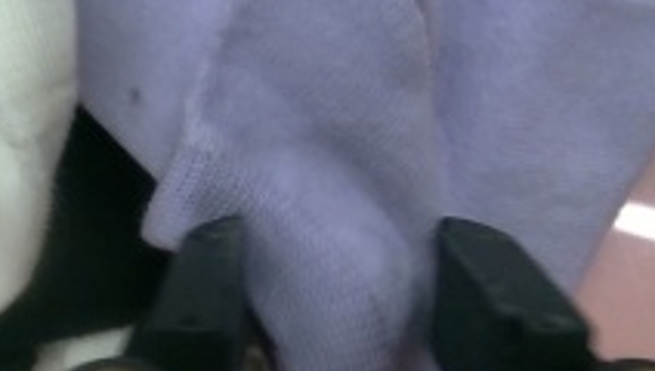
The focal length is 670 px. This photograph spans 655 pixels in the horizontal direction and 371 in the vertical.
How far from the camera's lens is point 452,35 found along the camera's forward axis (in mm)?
97

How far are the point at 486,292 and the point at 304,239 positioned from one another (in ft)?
0.080

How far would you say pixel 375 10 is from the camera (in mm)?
90

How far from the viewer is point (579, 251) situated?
0.095 m

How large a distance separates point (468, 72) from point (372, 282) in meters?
0.033

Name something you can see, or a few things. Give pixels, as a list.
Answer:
- lilac sock (378, 149)

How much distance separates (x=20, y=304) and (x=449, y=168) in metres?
0.064

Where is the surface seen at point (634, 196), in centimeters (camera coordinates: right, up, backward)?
(5.3, -0.2, -11.9)

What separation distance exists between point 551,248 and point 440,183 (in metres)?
0.018

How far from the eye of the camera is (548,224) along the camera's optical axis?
0.095 metres

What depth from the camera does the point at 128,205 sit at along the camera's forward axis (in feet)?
0.316

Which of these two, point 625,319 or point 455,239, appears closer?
point 455,239

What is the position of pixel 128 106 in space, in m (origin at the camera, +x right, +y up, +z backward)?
(-0.028, 0.011, -0.094)

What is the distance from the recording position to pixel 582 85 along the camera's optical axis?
0.094 meters

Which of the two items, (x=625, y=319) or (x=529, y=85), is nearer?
(x=529, y=85)

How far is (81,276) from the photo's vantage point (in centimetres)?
9.3

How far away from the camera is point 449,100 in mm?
97
